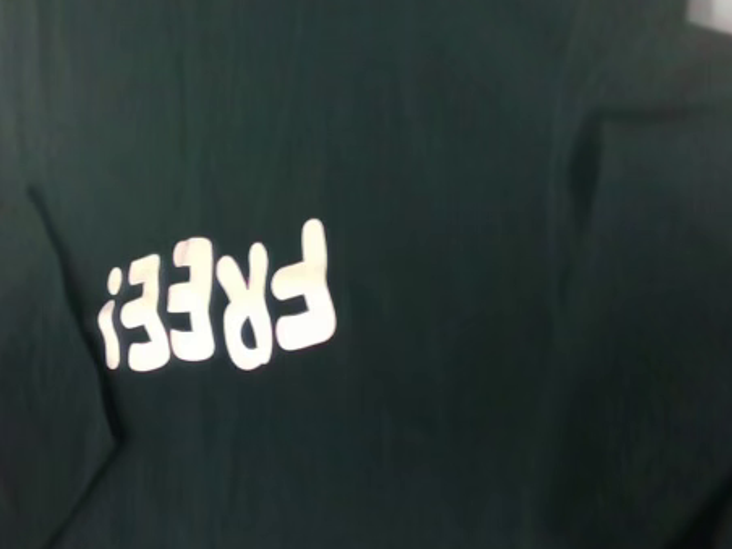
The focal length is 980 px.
distance from camera to the point at <434, 258>? Give it in centimeters. Just the number.
32.4
Between the point at <15, 397> and the shirt at <376, 86>, what's closest to the camera?
shirt at <376, 86>
The point at <405, 308> or the point at <250, 264>, which one's closer?
point at <405, 308>
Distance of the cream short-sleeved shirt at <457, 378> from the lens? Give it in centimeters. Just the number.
can't see any cream short-sleeved shirt
